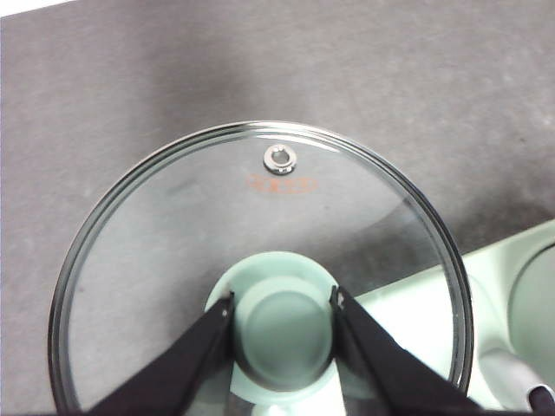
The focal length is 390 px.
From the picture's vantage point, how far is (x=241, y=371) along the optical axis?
0.104 m

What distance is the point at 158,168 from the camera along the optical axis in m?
0.151

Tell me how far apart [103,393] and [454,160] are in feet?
1.274

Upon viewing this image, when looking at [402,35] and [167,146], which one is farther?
[402,35]

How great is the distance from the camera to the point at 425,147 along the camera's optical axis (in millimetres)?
404

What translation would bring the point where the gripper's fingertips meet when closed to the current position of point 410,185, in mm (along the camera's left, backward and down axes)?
(-51, -37, -39)

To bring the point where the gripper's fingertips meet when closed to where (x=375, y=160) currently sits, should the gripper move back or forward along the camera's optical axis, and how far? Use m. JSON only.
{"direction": "forward", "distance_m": 0.038}

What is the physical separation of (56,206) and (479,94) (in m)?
0.436

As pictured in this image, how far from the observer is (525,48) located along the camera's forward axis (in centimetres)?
44.4

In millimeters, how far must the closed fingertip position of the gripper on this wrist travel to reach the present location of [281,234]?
238

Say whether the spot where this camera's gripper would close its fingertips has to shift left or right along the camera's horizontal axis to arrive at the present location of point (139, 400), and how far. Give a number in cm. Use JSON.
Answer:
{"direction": "left", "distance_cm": 2.7}

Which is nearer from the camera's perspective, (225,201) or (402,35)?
(225,201)

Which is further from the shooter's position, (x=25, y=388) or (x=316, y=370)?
(x=25, y=388)

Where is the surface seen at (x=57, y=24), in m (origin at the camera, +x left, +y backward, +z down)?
(0.228, -0.397, -0.185)

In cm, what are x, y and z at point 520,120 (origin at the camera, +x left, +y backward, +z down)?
(-25.2, -42.1, -9.3)

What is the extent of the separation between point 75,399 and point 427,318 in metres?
0.203

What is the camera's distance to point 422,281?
26.8cm

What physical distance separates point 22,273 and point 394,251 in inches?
12.87

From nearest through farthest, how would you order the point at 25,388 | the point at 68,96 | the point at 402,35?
the point at 25,388 < the point at 68,96 < the point at 402,35

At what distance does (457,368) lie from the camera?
0.150 metres

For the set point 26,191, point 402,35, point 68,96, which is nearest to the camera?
point 26,191

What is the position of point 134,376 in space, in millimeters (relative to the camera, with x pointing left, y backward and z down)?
(29, -78, 33)

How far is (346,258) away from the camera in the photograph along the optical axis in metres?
0.358

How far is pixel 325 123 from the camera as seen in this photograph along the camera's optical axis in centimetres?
40.0

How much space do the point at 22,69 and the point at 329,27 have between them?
1.026 ft

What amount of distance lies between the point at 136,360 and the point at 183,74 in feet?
0.892

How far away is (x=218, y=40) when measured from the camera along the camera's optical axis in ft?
1.346
